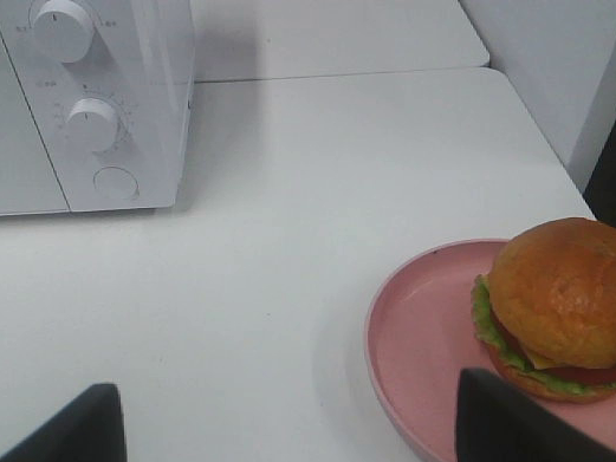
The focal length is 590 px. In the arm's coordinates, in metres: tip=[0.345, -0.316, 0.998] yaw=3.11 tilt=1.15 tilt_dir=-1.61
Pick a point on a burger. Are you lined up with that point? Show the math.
Burger: pixel (568, 310)
Where the gripper would land if lowered straight down: below the image
Offset right in the image ≈ 0.158 m
Offset up in the image ≈ 0.138 m
Image right, in the arm's axes = (cos(yaw), sin(yaw)) = (cos(3.11), sin(3.11)) = (-1.000, 0.032)
Image up, in the arm's axes = (-sin(yaw), cos(yaw)) = (-0.032, -1.000)
Move = offset right × image right + offset up × image up = 0.158 × (-1.000, 0.032) + 0.138 × (-0.032, -1.000) = (-0.162, -0.133) m
Goal = tip + move = (0.345, -0.316) + (-0.162, -0.133) = (0.183, -0.449) m
Distance to move = √((-0.162)² + (-0.133)²) = 0.210 m
Lined up (within 0.02 m)? 0.210 ≥ 0.02, so no
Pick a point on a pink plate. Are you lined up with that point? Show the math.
Pink plate: pixel (421, 355)
Where the gripper would land if lowered straight down: below the image
Offset right in the image ≈ 0.109 m
Offset up in the image ≈ 0.179 m
Image right, in the arm's axes = (cos(yaw), sin(yaw)) = (cos(3.11), sin(3.11)) = (-1.000, 0.032)
Image up, in the arm's axes = (-sin(yaw), cos(yaw)) = (-0.032, -1.000)
Move = offset right × image right + offset up × image up = 0.109 × (-1.000, 0.032) + 0.179 × (-0.032, -1.000) = (-0.115, -0.176) m
Goal = tip + move = (0.345, -0.316) + (-0.115, -0.176) = (0.230, -0.492) m
Distance to move = √((-0.115)² + (-0.176)²) = 0.210 m
Lined up (within 0.02 m)? 0.210 ≥ 0.02, so no
